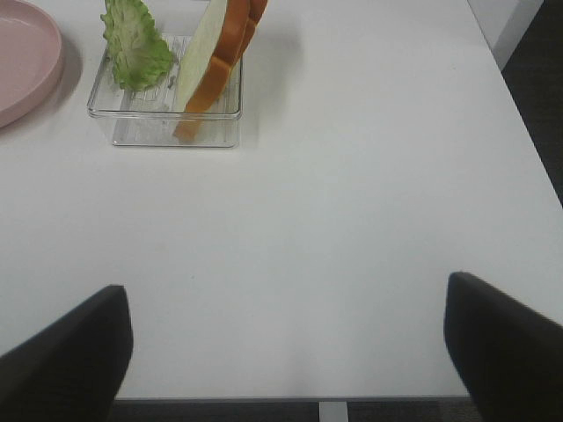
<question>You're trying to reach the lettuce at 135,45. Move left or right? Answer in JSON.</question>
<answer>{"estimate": "left"}</answer>
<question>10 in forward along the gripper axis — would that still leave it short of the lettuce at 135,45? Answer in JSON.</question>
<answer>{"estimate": true}</answer>
